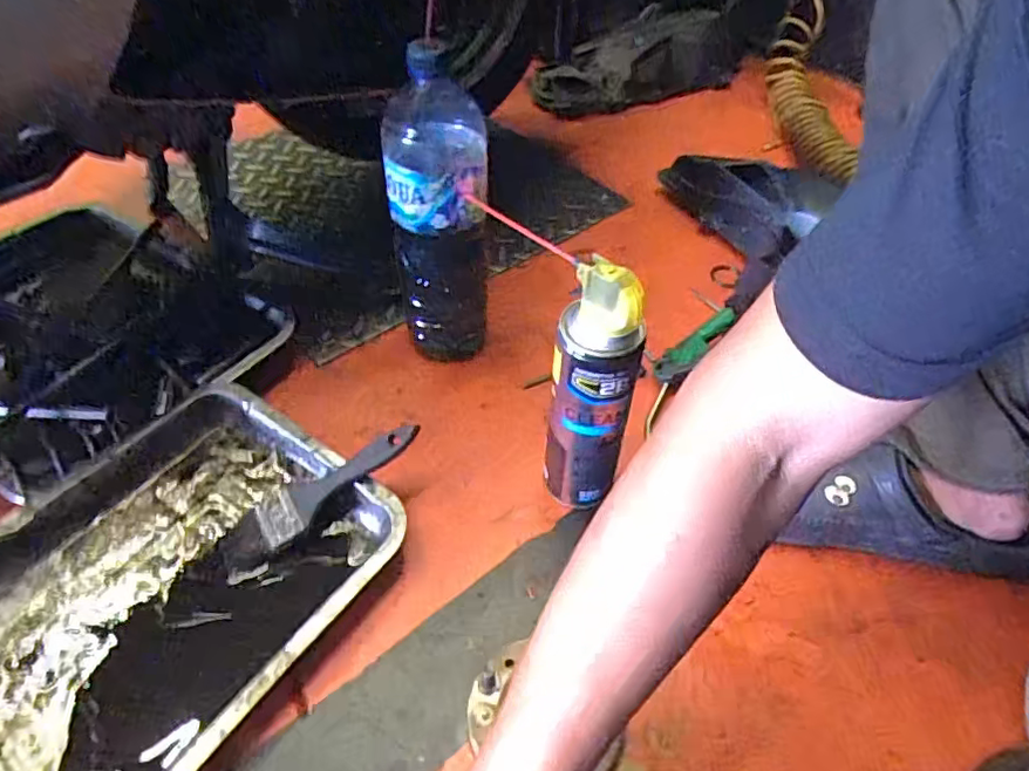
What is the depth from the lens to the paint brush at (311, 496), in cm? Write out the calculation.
Edge pixels: (224, 566), (414, 424)
Physical size across the line of sight ≈ 19.8 cm
Size in pixels = √((414 − 224)² + (566 − 424)²) = 237 px
Focal length ≈ 660 px
Distance = focal length × physical size ÷ size in pixels = 660 × 19.8 ÷ 237 = 55.1 cm
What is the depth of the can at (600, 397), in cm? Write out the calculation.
Edge pixels: (613, 262), (573, 508)
Physical size across the line of sight ≈ 19.7 cm
Size in pixels = √((613 − 573)² + (508 − 262)²) = 249 px
Distance = focal length × physical size ÷ size in pixels = 660 × 19.7 ÷ 249 = 52.2 cm
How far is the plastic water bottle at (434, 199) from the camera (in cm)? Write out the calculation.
Edge pixels: (434, 38), (434, 360)
Physical size across the line of sight ≈ 29.8 cm
Size in pixels = 360 − 38 = 322 px
Distance = focal length × physical size ÷ size in pixels = 660 × 29.8 ÷ 322 = 61.1 cm
